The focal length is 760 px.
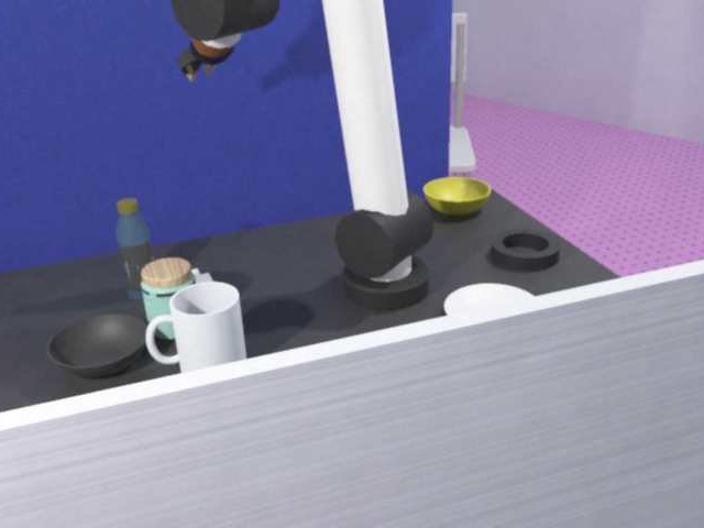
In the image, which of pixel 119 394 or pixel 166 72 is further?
pixel 166 72

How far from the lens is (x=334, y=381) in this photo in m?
0.591

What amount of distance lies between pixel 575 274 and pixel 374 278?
32.9cm

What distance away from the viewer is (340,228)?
1.120 m

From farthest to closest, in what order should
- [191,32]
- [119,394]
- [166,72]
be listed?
[166,72]
[191,32]
[119,394]

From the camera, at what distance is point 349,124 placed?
3.461 ft

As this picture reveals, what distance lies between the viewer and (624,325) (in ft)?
2.198

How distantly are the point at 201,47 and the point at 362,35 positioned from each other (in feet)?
0.898

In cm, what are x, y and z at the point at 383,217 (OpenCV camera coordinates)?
(4.5, -6.7, 108.7)

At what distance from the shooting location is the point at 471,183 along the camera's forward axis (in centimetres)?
148.7

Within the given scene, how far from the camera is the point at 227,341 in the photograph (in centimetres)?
95.6

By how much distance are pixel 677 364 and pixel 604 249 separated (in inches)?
87.12

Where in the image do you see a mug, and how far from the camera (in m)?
(202, 331), 0.936 m

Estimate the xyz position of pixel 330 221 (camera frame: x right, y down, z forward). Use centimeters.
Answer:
(-4.1, -8.0, 143.3)

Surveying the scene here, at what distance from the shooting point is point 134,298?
1.190m

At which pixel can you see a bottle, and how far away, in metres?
(133, 245), 1.147 metres

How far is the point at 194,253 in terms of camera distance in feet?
4.369

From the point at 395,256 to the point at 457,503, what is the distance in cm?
45.6

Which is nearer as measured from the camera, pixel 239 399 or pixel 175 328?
pixel 239 399

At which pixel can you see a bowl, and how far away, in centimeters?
(457, 193), 149.5 centimeters
